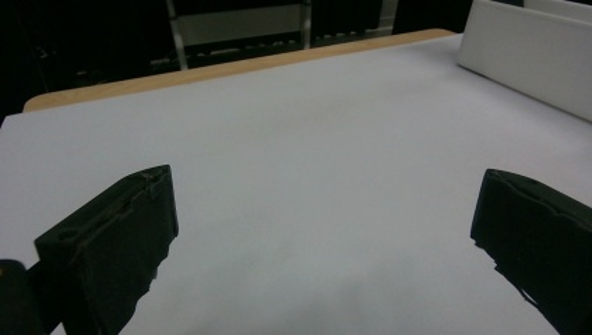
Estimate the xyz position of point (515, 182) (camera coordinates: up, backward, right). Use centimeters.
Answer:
(-0.4, -7.8, 5.7)

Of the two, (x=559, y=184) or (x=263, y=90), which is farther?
(x=263, y=90)

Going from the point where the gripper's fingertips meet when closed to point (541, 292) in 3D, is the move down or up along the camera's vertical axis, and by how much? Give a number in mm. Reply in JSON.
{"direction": "down", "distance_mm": 22}

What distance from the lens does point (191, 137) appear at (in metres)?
0.307

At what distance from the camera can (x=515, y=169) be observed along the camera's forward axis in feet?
0.921

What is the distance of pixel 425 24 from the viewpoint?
4.428ft

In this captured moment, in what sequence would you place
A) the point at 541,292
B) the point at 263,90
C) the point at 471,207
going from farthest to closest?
1. the point at 263,90
2. the point at 471,207
3. the point at 541,292

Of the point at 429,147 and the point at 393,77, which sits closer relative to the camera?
the point at 429,147

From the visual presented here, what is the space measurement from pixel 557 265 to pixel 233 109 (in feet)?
1.068

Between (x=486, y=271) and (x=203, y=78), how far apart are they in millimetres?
418

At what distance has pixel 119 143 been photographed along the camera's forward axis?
297 millimetres

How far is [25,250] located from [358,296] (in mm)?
221

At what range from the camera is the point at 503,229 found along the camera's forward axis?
0.266ft

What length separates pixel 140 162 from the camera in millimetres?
276

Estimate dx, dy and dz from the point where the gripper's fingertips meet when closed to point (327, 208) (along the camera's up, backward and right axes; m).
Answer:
(-0.024, -0.124, 0.015)

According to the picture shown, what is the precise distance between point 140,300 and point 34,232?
105 millimetres

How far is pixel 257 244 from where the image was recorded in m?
0.211

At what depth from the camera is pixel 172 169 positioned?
269 mm

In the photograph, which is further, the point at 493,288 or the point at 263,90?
the point at 263,90

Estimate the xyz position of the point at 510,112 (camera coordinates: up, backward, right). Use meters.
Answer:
(0.067, -0.363, 0.258)

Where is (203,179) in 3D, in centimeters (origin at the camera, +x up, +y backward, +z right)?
(-1.0, -26.1, -8.0)

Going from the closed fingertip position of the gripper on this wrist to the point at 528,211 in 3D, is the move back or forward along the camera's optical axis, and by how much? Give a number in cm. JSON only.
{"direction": "back", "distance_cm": 4.0}

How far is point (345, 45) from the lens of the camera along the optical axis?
0.589m

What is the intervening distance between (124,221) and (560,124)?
0.442m

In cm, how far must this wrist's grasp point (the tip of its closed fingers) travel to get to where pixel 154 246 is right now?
5.9

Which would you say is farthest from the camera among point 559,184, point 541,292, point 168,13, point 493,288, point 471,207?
point 168,13

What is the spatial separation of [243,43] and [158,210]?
2.235 meters
